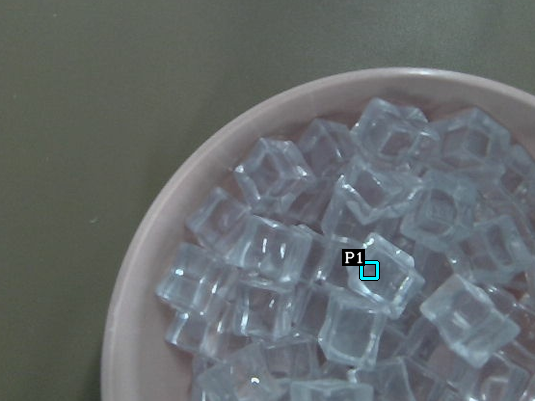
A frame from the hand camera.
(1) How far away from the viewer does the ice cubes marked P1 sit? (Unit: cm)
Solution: Approx. 17.3 centimeters.
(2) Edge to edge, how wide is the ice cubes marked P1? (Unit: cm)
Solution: Approx. 2.7 centimeters.
